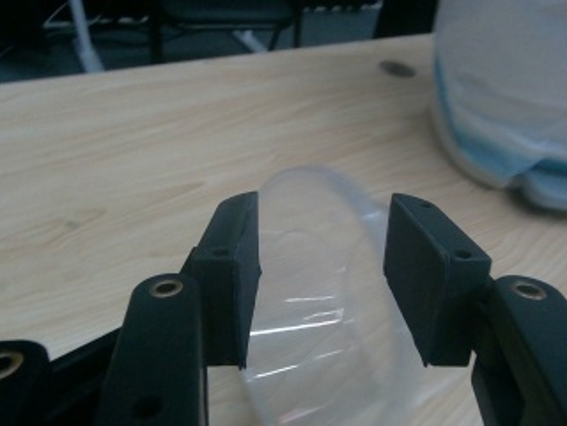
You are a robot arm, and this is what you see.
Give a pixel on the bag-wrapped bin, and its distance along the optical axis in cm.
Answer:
(551,98), 25.8 centimeters
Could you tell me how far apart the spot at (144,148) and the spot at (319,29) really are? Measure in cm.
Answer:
215.2
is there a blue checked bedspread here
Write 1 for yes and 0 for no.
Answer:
0
